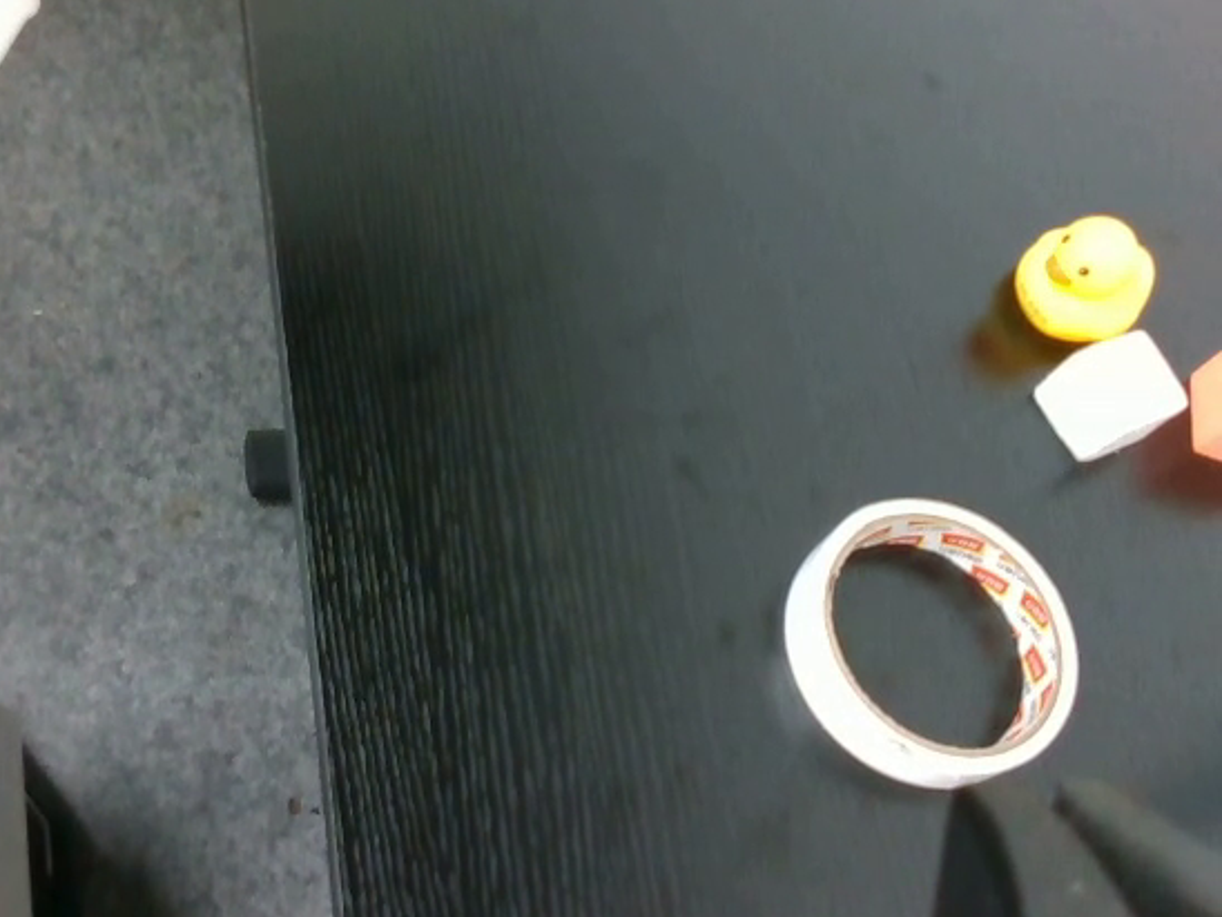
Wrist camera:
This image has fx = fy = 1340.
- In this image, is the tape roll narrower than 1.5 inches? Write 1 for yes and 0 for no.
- 0
